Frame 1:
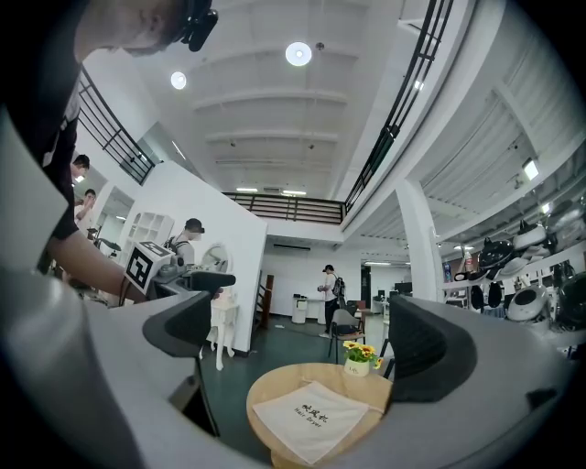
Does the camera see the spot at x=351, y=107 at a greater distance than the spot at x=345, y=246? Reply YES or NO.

NO.

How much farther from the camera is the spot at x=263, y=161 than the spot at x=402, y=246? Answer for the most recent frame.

My estimate is 1.97 meters.

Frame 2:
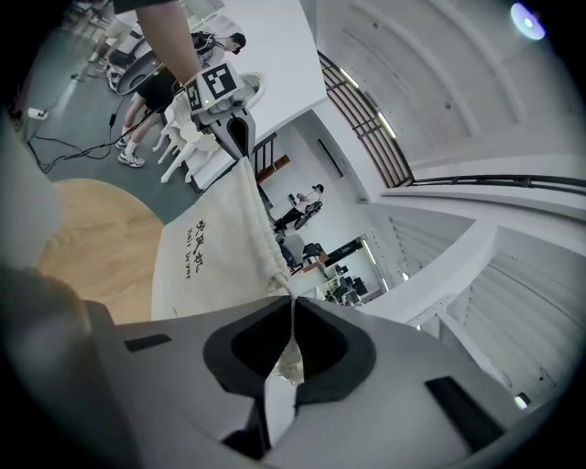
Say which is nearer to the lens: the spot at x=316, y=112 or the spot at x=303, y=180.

The spot at x=316, y=112 is closer to the camera.

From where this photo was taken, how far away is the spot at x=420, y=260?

Looks like 2.26 meters.

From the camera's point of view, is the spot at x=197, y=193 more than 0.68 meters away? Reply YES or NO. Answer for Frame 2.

YES.

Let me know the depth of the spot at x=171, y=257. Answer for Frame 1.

About 0.22 meters.

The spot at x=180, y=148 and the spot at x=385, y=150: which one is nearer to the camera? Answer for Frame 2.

The spot at x=180, y=148, I think.

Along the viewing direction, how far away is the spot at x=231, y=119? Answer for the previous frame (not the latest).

The camera is 3.80 meters from the spot at x=231, y=119.

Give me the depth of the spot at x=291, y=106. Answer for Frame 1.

Its depth is about 3.45 meters.

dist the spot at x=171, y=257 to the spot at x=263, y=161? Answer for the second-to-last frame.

Around 6.22 meters, point to point.

